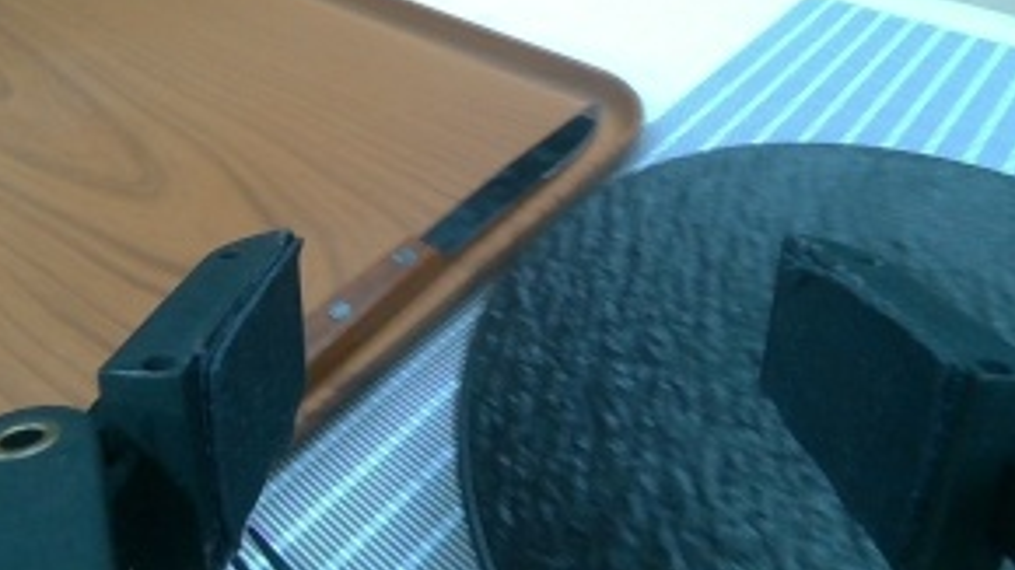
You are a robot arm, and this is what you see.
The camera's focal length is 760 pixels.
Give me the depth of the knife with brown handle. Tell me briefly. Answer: Roughly 0.214 meters.
